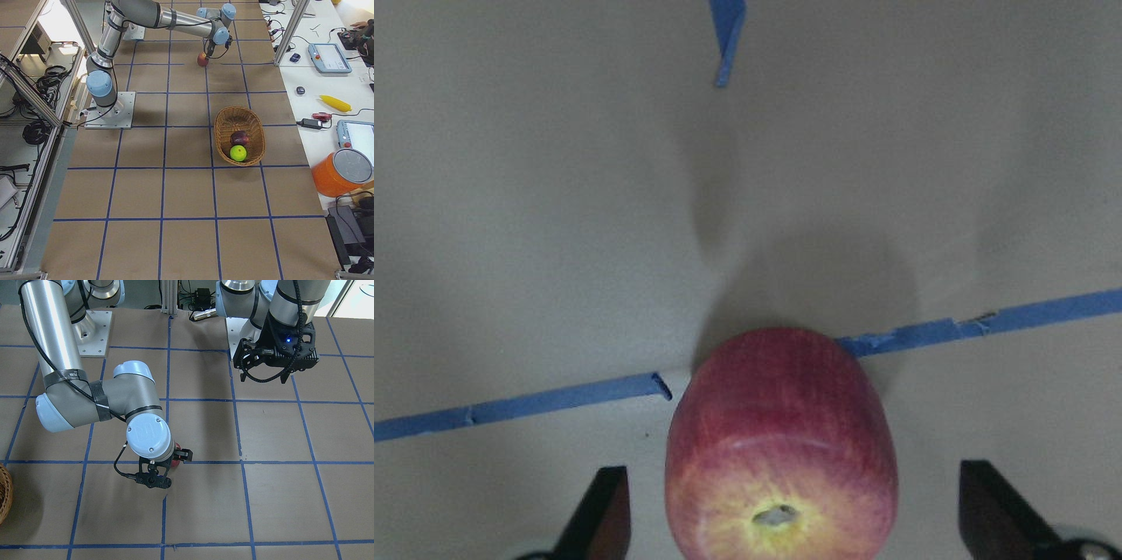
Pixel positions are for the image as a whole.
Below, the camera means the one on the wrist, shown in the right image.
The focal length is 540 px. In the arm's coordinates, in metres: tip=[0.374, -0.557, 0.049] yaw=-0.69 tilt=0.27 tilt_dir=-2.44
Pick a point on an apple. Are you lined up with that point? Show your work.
Apple: at (778, 448)
Going straight down, the gripper lands at: (791, 474)
Gap right in the image: about -0.003 m
Gap up in the image: about 0.017 m
Image right, in the arm's axes = (cos(yaw), sin(yaw)) = (cos(-0.69), sin(-0.69)) = (0.771, -0.637)
Image up, in the arm's axes = (-sin(yaw), cos(yaw)) = (0.637, 0.771)
Move = gap right * image right + gap up * image up = -0.003 * (0.771, -0.637) + 0.017 * (0.637, 0.771) = (0.009, 0.015) m
Goal = tip + move = (0.374, -0.557) + (0.009, 0.015) = (0.383, -0.542) m
Distance to move = sqrt(0.009^2 + 0.015^2) = 0.017 m
Lined up (within 0.02 m)? 0.017 < 0.02, so yes
